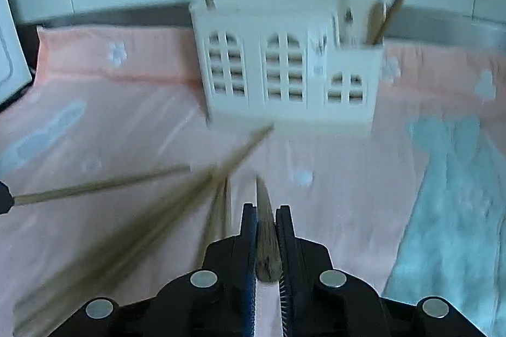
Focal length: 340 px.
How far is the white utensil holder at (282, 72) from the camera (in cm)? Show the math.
Physical size ≈ 18.7 cm
Edge pixels: (200, 68), (379, 76)
Apparent size = √((379 - 200)² + (76 - 68)²) = 179 px
Depth = focal length × physical size / apparent size = 340 × 18.7 / 179 = 35.5 cm
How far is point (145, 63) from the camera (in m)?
0.49
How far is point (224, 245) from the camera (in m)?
0.10
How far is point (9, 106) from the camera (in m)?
0.48
